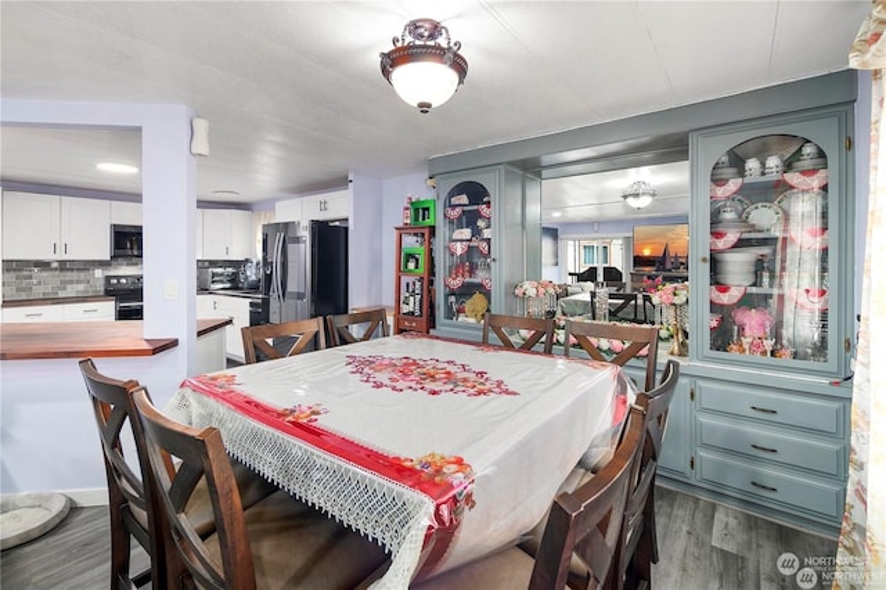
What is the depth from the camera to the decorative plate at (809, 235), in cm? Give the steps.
Opposite edges: (787, 237), (827, 237)
Physical size across the line of sight ≈ 20.6 cm
Size in the image = 827 - 787 = 40 px
Focal length ≈ 420 px
Depth = focal length · physical size / size in the image = 420 · 20.6 / 40 = 216.3 cm
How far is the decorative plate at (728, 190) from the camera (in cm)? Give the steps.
Opposite edges: (710, 191), (741, 185)
Physical size across the line of sight ≈ 18.2 cm
Size in the image = √((741 - 710)² + (191 - 185)²) = 32 px
Depth = focal length · physical size / size in the image = 420 · 18.2 / 32 = 238.9 cm
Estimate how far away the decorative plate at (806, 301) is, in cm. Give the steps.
Opposite edges: (785, 296), (827, 300)
Physical size across the line of sight ≈ 21.6 cm
Size in the image = √((827 - 785)² + (300 - 296)²) = 42 px
Depth = focal length · physical size / size in the image = 420 · 21.6 / 42 = 216.0 cm
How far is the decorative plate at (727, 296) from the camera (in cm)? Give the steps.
Opposite edges: (709, 289), (745, 291)
Physical size across the line of sight ≈ 20.7 cm
Size in the image = √((745 - 709)² + (291 - 289)²) = 36 px
Depth = focal length · physical size / size in the image = 420 · 20.7 / 36 = 241.5 cm
